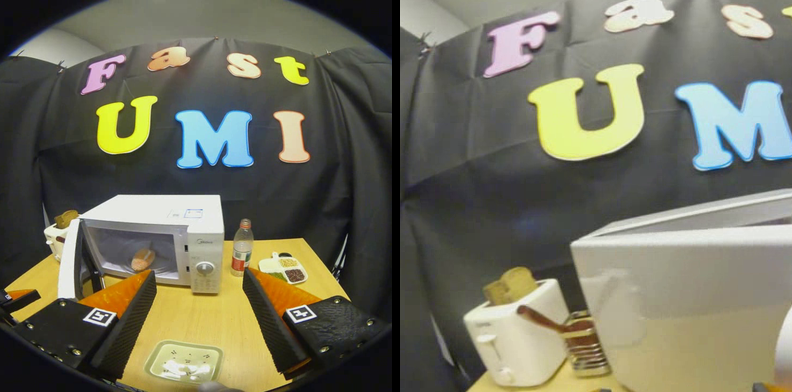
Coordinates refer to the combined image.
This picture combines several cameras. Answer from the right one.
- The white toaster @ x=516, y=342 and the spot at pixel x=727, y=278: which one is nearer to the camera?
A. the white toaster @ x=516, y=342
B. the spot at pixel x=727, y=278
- B
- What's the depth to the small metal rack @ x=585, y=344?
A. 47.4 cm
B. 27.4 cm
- A
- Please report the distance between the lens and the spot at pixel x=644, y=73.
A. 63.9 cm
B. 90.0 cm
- B
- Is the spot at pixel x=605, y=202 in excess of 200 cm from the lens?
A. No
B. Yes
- A
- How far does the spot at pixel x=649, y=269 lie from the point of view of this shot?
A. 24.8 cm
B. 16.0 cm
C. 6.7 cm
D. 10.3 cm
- A
